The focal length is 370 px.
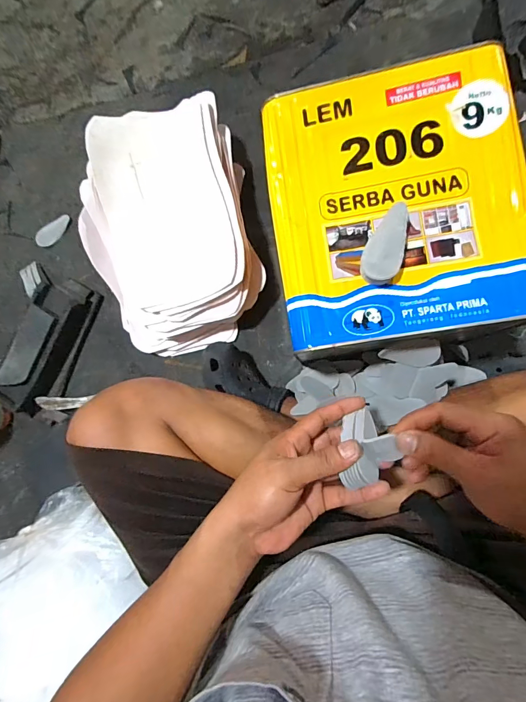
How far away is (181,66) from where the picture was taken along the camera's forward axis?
675 mm

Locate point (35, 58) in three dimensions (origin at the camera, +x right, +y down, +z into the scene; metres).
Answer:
(-0.421, -0.538, 0.722)

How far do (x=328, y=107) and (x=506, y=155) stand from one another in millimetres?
172

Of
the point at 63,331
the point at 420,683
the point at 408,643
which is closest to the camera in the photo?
the point at 420,683

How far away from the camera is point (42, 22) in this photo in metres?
0.723

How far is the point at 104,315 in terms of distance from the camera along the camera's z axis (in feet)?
2.111

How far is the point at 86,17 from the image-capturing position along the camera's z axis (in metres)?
0.707

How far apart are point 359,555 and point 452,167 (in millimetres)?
374

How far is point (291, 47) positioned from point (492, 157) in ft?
1.515

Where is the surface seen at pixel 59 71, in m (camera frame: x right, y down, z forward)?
(-0.373, -0.508, 0.713)

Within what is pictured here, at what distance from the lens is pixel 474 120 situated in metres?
0.357

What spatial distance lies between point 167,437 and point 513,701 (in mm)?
319

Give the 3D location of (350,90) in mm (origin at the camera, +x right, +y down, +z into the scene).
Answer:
(84, -249, 372)

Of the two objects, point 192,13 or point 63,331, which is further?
point 192,13

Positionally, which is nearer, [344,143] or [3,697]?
[344,143]

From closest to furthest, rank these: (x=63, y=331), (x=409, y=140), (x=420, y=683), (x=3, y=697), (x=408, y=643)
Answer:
1. (x=420, y=683)
2. (x=408, y=643)
3. (x=409, y=140)
4. (x=3, y=697)
5. (x=63, y=331)

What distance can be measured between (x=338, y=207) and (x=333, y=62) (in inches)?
15.80

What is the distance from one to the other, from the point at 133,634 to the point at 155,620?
21mm

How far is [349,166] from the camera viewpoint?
37.6 cm

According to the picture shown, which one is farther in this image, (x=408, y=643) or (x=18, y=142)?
(x=18, y=142)

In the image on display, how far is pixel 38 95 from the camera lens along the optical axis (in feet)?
2.345

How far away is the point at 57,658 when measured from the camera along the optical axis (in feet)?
1.402

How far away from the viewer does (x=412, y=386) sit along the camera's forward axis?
416 millimetres
